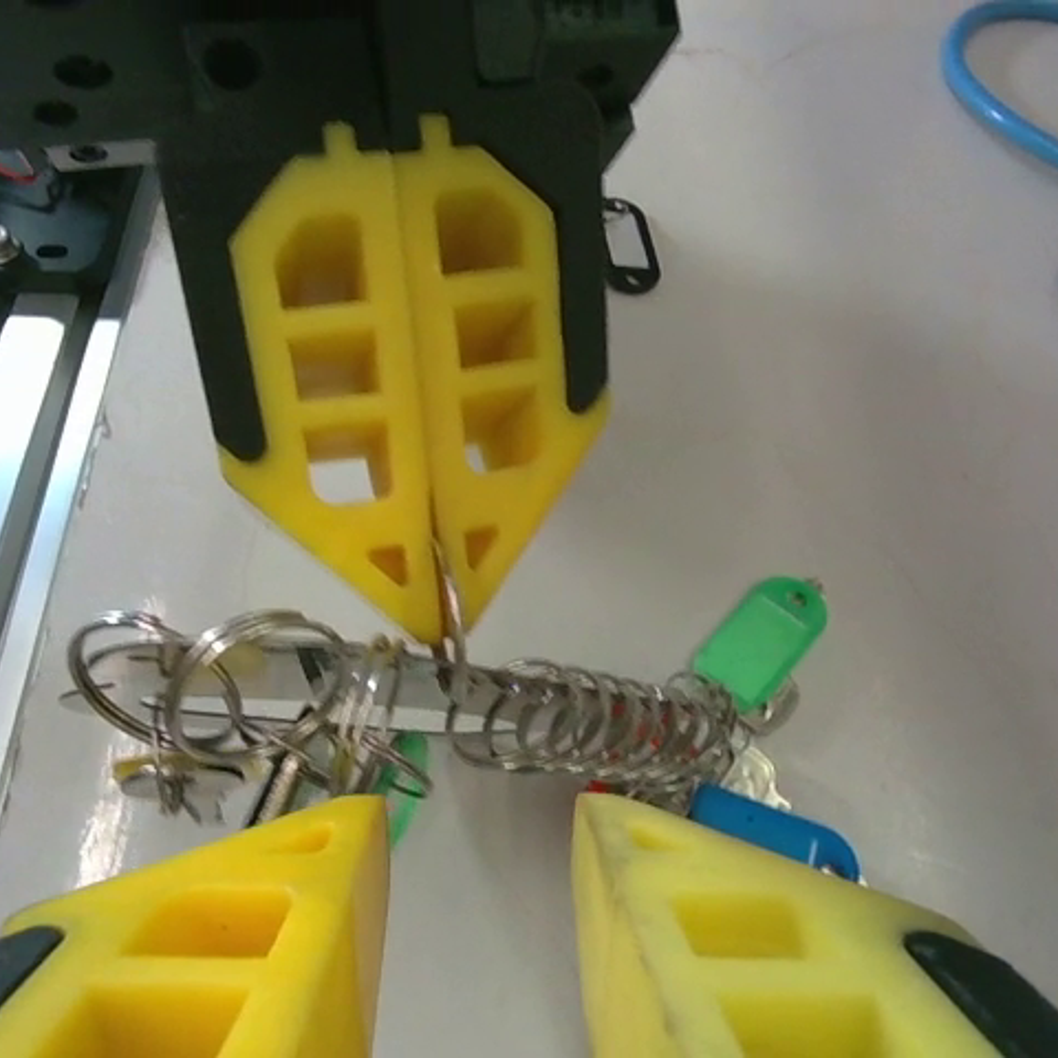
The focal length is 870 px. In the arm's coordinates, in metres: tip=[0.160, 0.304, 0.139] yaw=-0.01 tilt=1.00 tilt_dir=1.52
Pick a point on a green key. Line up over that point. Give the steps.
Green key: at (750, 655)
Spot straight below the gripper: (440, 941)
Gap right in the image ≈ 0.083 m
Gap up in the image ≈ 0.073 m
Image right, in the arm's axes = (cos(yaw), sin(yaw)) = (cos(-0.01), sin(-0.01)) = (1.000, -0.010)
Image up, in the arm's axes = (-sin(yaw), cos(yaw)) = (0.010, 1.000)
Move = gap right · image right + gap up · image up = 0.083 · (1.000, -0.010) + 0.073 · (0.010, 1.000) = (0.084, 0.072) m
Target = tip + move = (0.160, 0.304) + (0.084, 0.072) = (0.244, 0.376) m
Length of the move = √(0.084² + 0.072²) = 0.111 m
Already lined up (within 0.02 m)? 0.111 ≥ 0.02, so no
